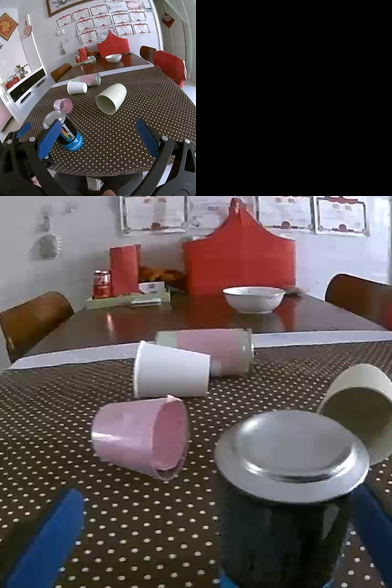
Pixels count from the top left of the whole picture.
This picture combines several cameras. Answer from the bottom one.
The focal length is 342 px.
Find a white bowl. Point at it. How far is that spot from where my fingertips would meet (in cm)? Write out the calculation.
Where the fingertips would meet: pixel (214, 480), depth ≈ 13.1 cm
White bowl: pixel (253, 299), depth ≈ 85.4 cm
Forward = object depth - fingertip depth = 85.4 - 13.1 = 72.3 cm
Right of the fingertips ≈ 9.8 cm
Down from the fingertips ≈ -27.3 cm
Total distance = sqrt(forward^2 + right^2 + down^2) = sqrt(72.3^2 + 9.8^2 + (-27.3)^2) = 77.9 cm
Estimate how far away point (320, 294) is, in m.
1.484
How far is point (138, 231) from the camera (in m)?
1.268
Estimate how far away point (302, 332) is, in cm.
67.1
